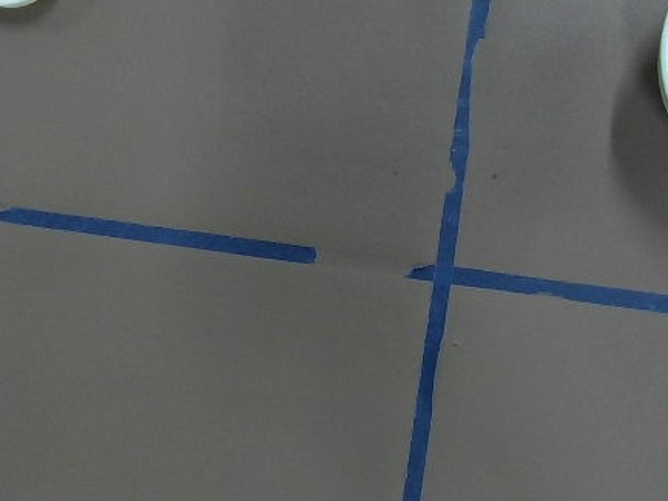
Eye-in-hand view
Relative to the camera, the surface at (401, 242) sits at a depth of 40 centimetres.
Relative to the camera, the surface at (40, 358) sits at a depth of 43 centimetres.
Relative to the camera, the surface at (499, 110) sits at a depth of 39 centimetres.
